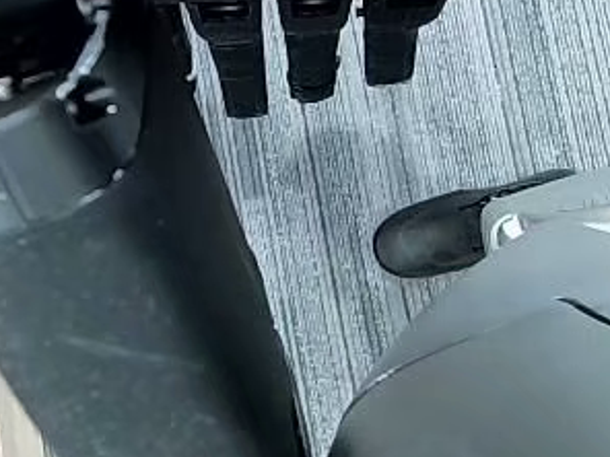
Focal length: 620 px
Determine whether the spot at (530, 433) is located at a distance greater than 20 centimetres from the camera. no
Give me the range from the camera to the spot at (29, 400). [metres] 0.078 metres
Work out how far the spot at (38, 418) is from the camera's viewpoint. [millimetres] 81 millimetres
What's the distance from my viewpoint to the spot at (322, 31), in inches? 4.3 inches
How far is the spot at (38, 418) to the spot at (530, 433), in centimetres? 7.7 centimetres
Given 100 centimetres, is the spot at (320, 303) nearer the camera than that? yes
